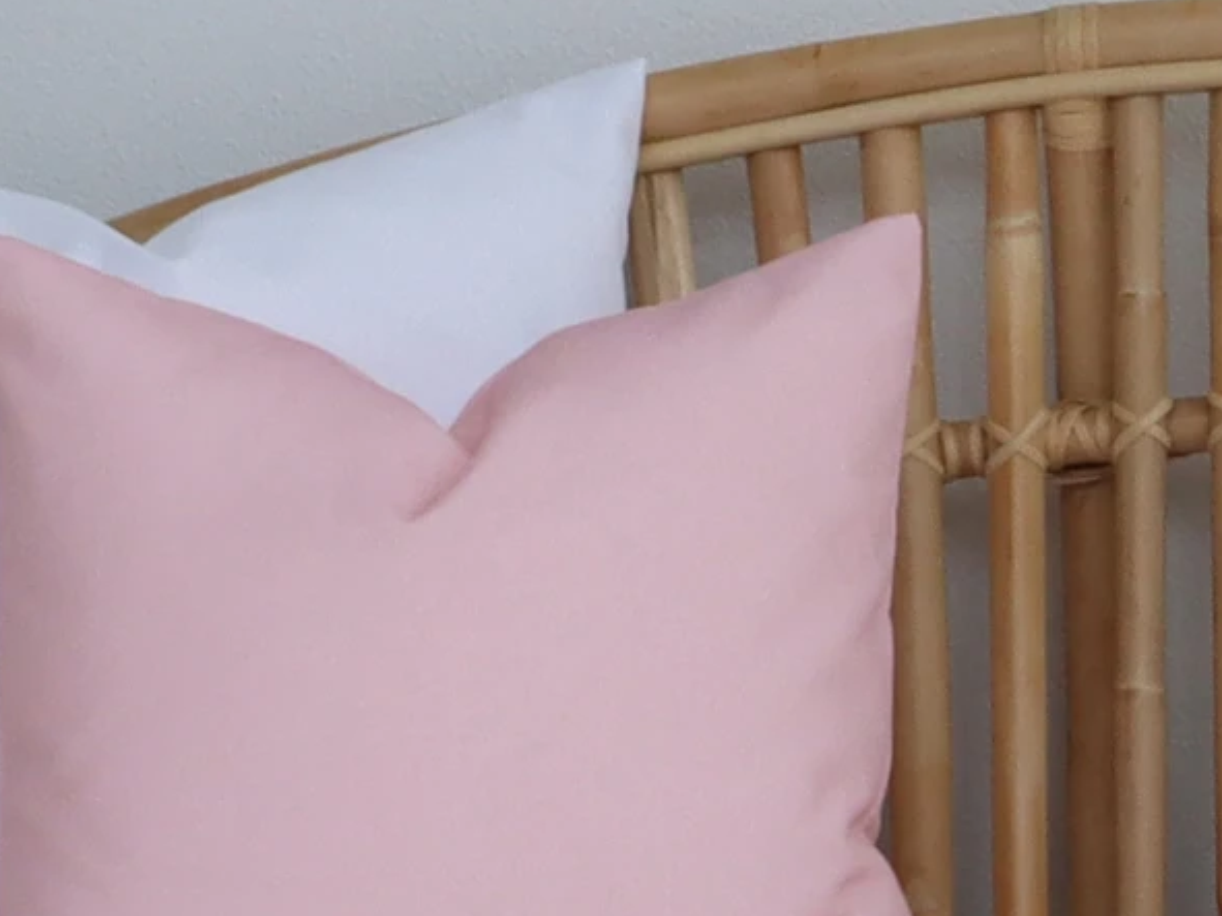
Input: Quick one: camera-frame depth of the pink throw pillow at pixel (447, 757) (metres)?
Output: About 1.652 m.
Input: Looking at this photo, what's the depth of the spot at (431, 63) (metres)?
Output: About 2.233 m.
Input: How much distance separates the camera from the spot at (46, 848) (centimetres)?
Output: About 170.2 cm.
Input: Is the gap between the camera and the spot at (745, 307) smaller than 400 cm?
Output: Yes.
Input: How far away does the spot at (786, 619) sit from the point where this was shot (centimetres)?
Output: About 171.1 cm.
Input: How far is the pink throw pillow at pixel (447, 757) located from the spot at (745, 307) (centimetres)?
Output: About 24.2 cm.
